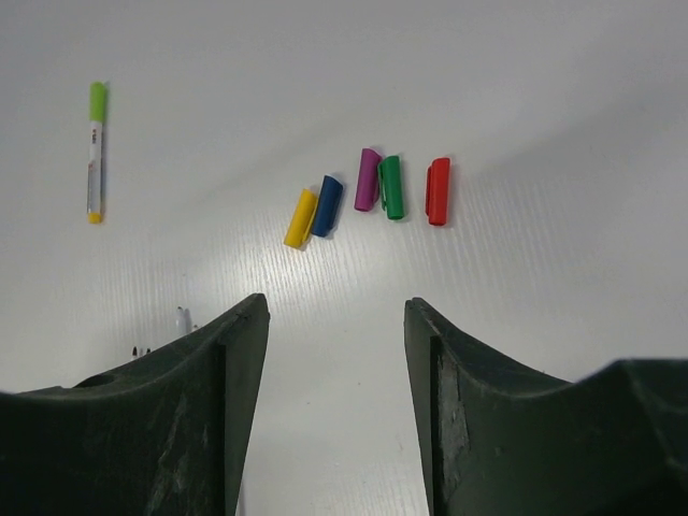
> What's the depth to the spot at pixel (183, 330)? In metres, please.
0.318 m.
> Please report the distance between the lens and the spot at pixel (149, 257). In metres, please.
0.347 m.
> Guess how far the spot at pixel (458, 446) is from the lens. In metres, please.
0.077 m.
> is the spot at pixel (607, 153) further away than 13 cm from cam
Yep.
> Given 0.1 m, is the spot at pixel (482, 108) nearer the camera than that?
Nope.
